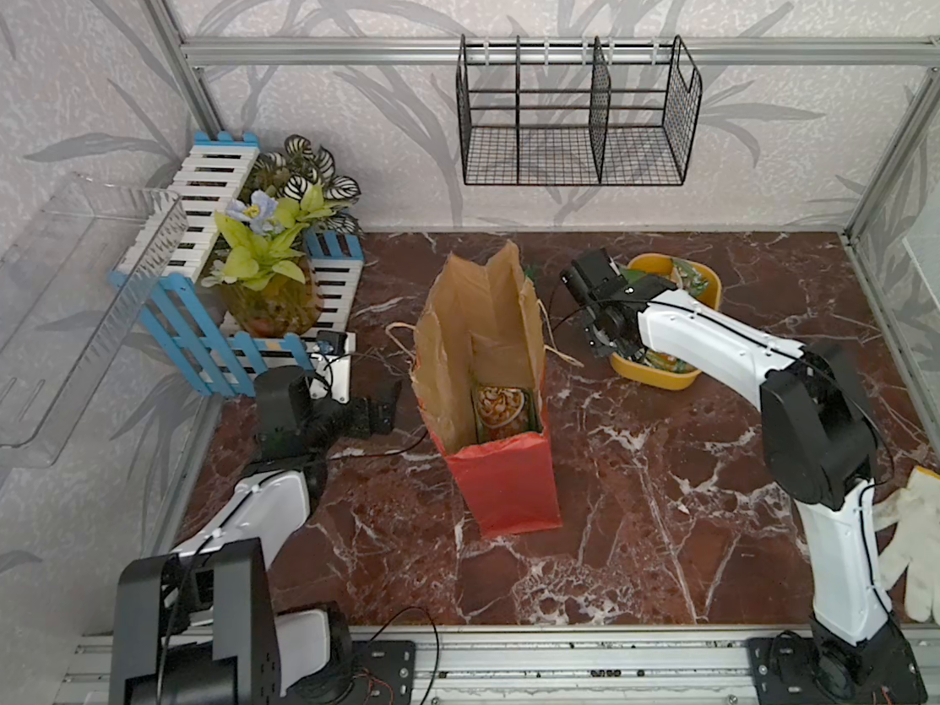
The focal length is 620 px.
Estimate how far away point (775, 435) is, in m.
0.55
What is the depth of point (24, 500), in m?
0.70
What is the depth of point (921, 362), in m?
1.08
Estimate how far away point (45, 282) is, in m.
0.73
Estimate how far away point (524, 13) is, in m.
0.94
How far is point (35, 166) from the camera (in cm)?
71.5
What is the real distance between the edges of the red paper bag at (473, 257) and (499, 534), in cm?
37.5
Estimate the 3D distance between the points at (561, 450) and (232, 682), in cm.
58.0
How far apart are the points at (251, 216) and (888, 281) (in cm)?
111.9
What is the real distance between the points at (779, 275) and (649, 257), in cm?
26.8
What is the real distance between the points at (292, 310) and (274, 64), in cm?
40.3
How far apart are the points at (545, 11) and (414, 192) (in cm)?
43.2
